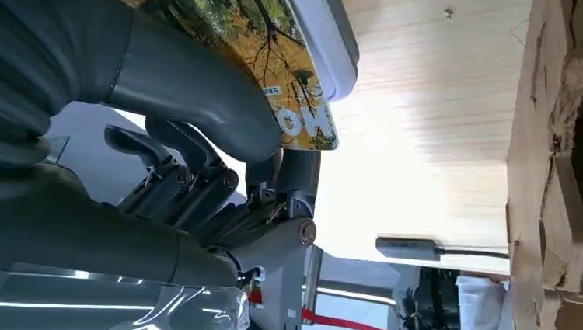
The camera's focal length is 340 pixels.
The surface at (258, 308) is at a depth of 1.333 m.
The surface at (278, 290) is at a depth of 1.303 m.
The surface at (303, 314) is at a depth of 1.695 m.
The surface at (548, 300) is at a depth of 0.099 m.
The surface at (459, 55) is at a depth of 0.142 m.
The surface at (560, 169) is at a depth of 0.088 m.
